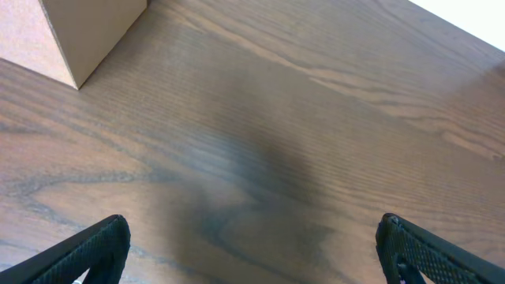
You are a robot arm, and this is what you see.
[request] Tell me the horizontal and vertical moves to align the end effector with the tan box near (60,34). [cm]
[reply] Left: 13.4 centimeters, up: 6.5 centimeters.
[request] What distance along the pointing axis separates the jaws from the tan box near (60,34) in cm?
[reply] About 12.1 centimeters.
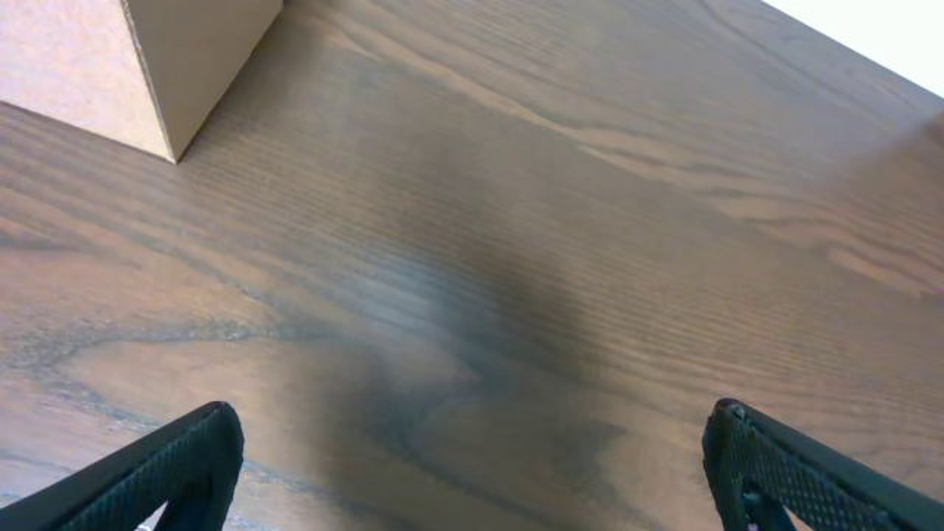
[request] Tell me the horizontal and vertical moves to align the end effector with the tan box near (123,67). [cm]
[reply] Left: 13.5 centimeters, up: 6.4 centimeters.
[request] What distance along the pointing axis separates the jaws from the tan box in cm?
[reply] About 12.7 centimeters.
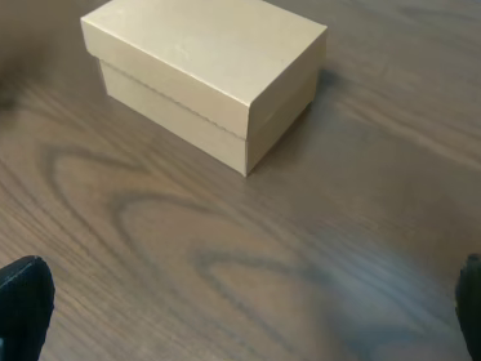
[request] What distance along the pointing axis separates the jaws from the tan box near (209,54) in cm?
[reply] About 29.0 centimeters.
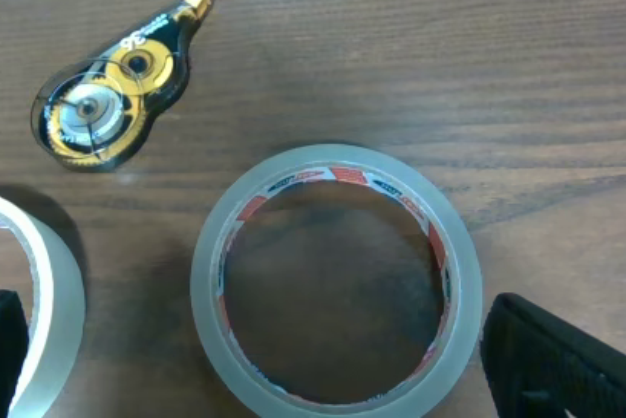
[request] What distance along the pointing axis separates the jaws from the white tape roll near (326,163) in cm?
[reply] About 8.8 centimeters.
